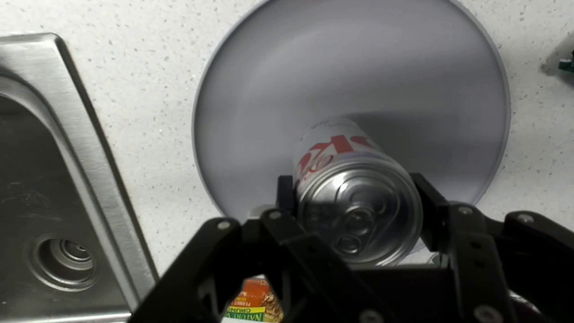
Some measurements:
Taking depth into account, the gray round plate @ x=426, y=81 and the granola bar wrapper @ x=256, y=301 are 26.8 cm apart.
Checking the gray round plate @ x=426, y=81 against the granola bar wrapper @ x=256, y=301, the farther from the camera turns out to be the granola bar wrapper.
